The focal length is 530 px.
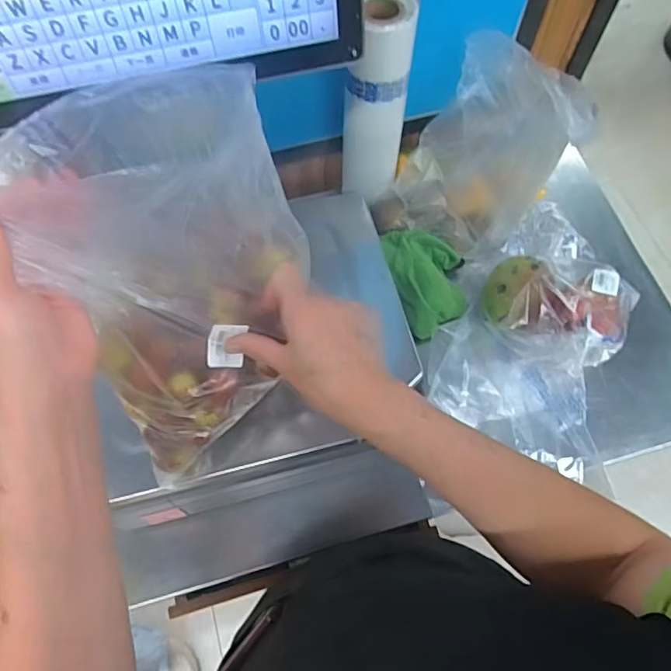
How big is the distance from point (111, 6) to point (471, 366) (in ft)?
1.704

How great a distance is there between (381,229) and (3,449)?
56.7 cm

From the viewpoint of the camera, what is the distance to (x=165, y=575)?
1.992ft

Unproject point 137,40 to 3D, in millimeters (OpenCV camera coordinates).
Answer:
(-159, -236, 426)

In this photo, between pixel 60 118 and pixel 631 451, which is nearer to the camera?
pixel 60 118

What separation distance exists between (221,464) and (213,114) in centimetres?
36.3

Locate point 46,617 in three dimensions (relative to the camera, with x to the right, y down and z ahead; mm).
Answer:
(-158, 154, 290)

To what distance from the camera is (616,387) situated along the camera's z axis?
68.8cm

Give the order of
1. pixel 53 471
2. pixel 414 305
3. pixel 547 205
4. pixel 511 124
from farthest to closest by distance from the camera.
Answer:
pixel 547 205 > pixel 414 305 > pixel 511 124 > pixel 53 471

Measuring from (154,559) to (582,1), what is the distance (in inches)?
33.44

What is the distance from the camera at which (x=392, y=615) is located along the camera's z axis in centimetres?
30.6

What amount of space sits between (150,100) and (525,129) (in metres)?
0.471

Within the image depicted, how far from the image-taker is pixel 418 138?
71.8cm

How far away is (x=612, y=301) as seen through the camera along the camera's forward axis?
0.643 metres

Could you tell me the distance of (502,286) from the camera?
0.674m

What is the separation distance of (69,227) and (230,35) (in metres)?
0.228

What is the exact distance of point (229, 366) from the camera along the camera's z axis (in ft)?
1.422

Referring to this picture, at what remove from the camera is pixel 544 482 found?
376mm

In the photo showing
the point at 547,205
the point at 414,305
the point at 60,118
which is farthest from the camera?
the point at 547,205

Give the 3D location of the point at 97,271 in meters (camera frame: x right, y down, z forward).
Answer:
(-0.157, -0.042, 0.350)

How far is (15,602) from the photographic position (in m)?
0.290

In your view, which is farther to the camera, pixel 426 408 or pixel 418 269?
pixel 418 269

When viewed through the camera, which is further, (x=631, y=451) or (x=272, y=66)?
(x=631, y=451)
